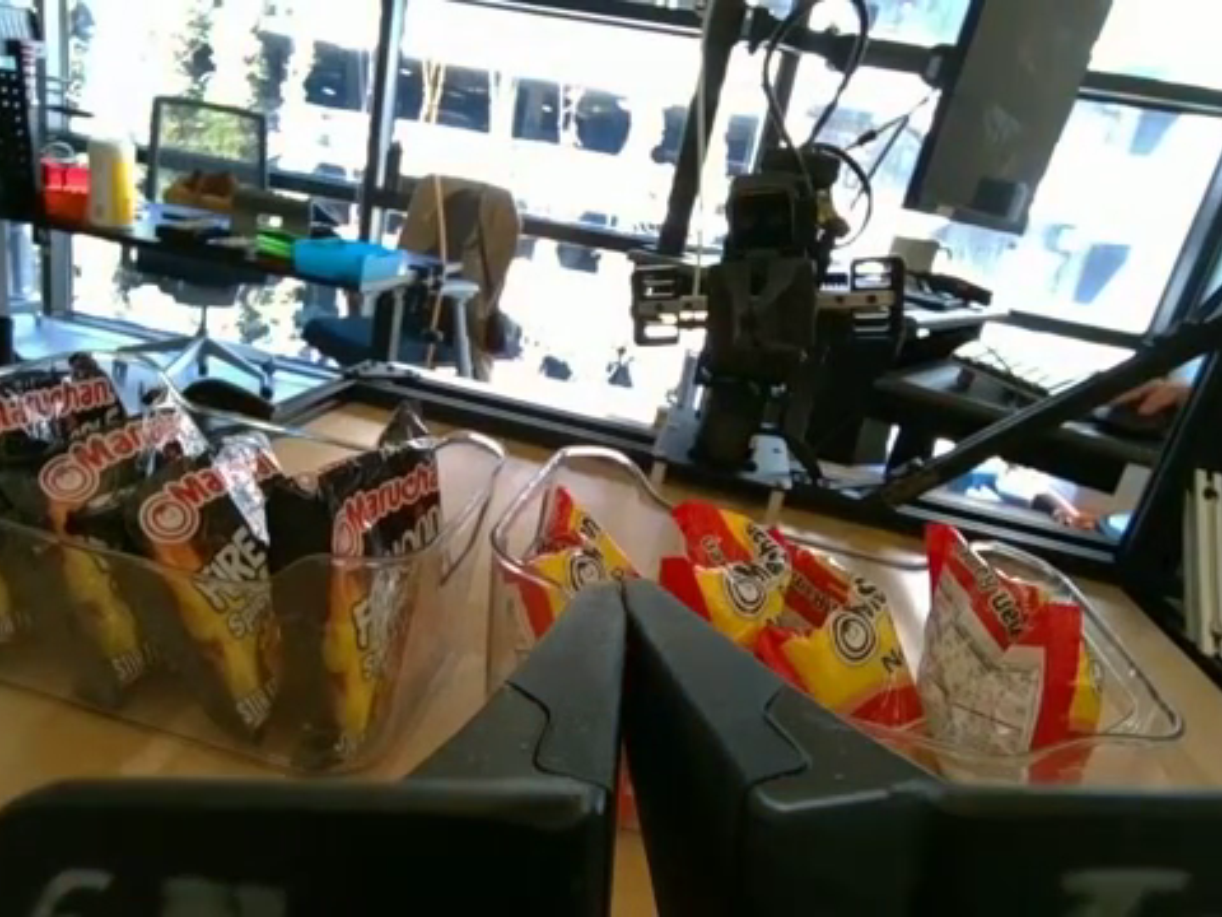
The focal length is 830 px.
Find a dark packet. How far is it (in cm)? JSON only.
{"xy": [352, 510], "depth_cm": 33.0}
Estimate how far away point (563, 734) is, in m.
0.07
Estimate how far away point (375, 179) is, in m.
3.42
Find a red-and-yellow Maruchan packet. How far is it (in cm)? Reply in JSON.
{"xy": [1006, 671], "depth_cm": 31.2}
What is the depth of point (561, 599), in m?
0.33
